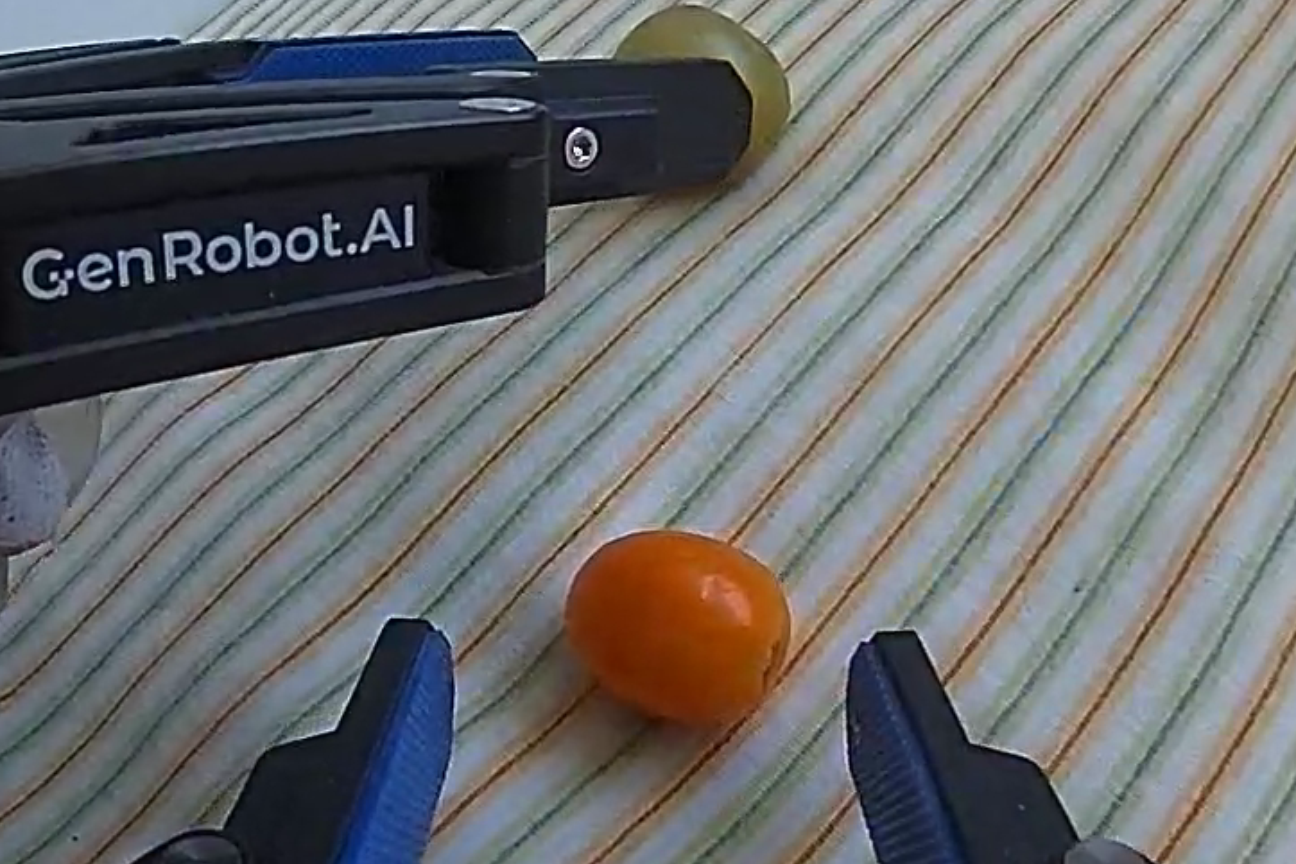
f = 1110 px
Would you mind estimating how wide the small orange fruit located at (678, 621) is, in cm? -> 2.8 cm.
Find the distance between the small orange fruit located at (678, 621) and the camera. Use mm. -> 129 mm.
